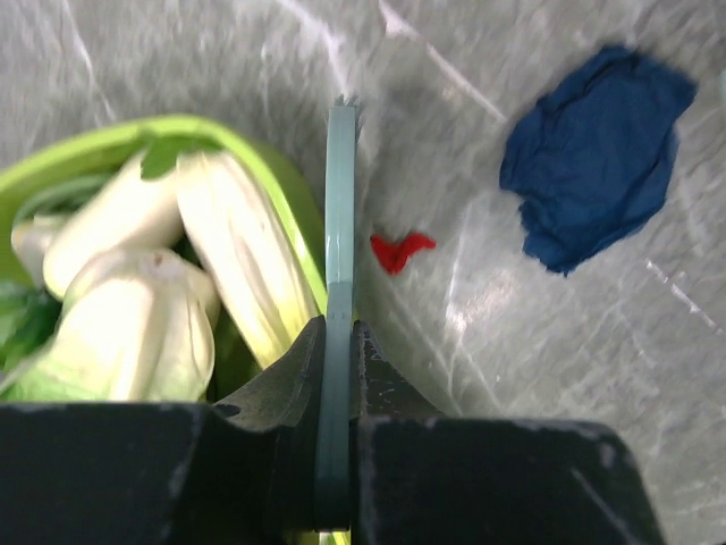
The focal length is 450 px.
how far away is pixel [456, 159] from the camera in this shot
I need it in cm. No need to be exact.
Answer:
27 centimeters
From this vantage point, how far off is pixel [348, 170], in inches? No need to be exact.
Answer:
6 inches
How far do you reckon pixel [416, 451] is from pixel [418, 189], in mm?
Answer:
264 millimeters
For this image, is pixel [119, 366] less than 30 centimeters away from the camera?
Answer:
Yes
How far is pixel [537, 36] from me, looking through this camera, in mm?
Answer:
235 millimeters
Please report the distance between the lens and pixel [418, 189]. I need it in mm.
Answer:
286 millimeters
